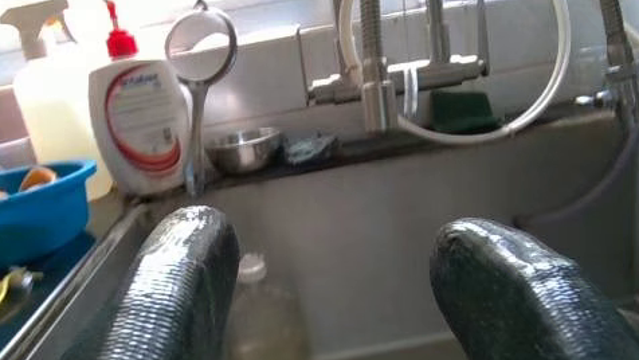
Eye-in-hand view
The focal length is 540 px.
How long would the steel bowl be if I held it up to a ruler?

7.5cm

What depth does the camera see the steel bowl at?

54.3cm

